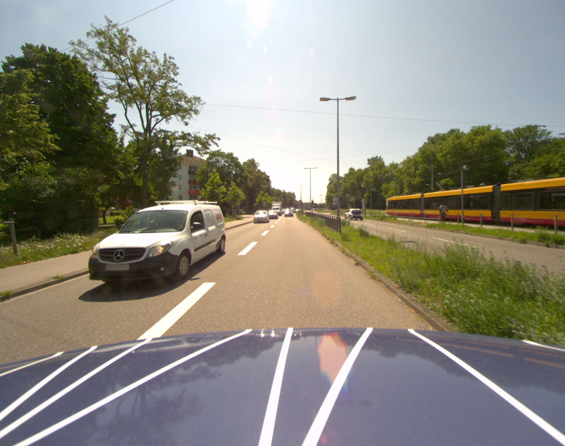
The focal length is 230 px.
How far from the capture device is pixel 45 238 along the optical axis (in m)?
12.5

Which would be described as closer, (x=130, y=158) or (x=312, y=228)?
(x=312, y=228)

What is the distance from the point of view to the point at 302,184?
70.7m

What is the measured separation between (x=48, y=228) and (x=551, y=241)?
2308 cm

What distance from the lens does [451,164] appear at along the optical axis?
63912 millimetres

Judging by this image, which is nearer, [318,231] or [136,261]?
[136,261]

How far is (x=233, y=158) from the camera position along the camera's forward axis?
155ft

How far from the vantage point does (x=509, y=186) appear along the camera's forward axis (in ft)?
57.3

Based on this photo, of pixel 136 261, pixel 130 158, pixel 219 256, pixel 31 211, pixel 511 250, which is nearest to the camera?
pixel 136 261

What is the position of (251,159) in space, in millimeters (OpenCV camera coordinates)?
(-9784, -20580, 75095)

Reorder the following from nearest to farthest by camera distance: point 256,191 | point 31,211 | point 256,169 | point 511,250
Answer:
1. point 511,250
2. point 31,211
3. point 256,191
4. point 256,169

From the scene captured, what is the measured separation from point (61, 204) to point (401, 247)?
16.5 meters

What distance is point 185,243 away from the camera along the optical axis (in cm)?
558

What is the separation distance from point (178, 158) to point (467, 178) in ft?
265

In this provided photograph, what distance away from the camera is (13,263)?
23.5ft

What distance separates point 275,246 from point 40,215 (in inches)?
468

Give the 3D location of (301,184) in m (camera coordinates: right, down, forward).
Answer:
(5.86, -11.77, 70.82)

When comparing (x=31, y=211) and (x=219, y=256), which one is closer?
(x=219, y=256)

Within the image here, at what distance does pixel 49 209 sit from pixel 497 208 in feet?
98.9

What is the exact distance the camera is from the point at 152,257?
188 inches

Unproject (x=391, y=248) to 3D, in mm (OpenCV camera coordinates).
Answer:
(3733, 859, 7919)

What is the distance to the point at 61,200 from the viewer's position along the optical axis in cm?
1301

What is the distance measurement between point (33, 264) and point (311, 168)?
3735 centimetres
